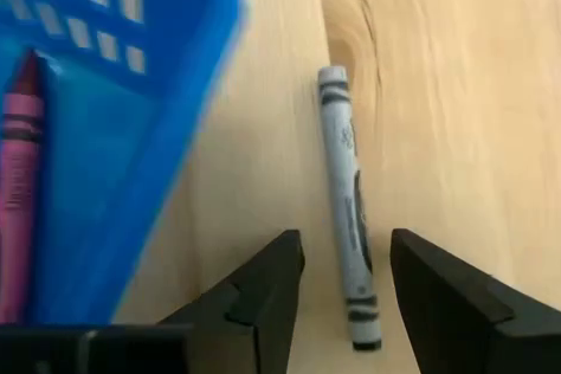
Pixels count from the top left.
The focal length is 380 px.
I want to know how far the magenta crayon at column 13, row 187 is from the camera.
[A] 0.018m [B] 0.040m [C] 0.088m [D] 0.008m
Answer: C
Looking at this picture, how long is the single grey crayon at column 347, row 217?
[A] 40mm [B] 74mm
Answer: B
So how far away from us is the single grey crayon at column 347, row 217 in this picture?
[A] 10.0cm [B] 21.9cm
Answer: A
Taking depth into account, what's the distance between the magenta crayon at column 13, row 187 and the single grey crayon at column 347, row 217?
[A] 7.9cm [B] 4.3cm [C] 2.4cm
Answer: A
